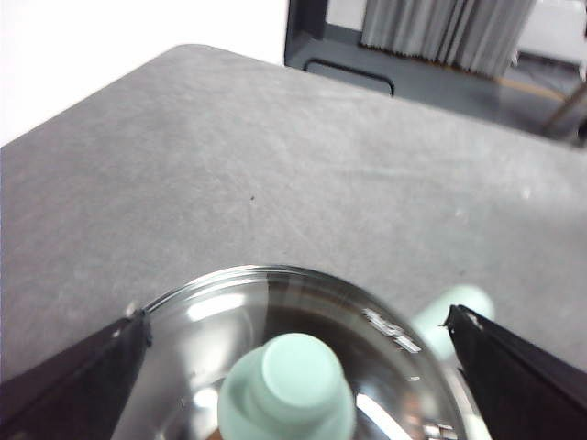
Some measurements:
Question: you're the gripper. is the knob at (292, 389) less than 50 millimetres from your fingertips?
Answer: Yes

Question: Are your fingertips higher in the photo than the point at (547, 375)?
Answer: Yes

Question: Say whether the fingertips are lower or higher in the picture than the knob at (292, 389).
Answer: Higher

